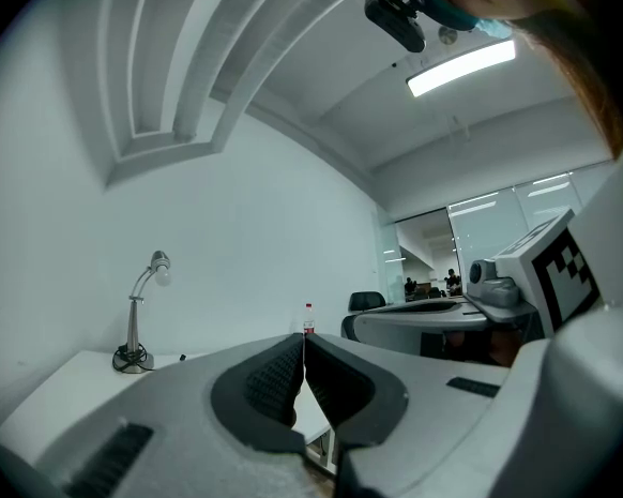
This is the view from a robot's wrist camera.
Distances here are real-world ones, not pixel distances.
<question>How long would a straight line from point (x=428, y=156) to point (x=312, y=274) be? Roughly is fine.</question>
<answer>289 centimetres.</answer>
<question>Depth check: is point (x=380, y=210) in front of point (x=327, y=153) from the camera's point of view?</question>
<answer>No.</answer>
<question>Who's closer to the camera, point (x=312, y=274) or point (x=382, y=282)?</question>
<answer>Point (x=312, y=274).</answer>
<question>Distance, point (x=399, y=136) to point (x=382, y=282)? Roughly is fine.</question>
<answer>233 centimetres.</answer>
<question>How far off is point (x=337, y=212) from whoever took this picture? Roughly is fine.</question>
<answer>154 centimetres.</answer>
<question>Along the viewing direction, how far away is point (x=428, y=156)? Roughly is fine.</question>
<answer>224 centimetres.</answer>
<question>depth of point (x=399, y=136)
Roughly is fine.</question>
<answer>218 centimetres.</answer>
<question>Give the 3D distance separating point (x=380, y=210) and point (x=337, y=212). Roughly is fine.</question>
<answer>117 centimetres.</answer>
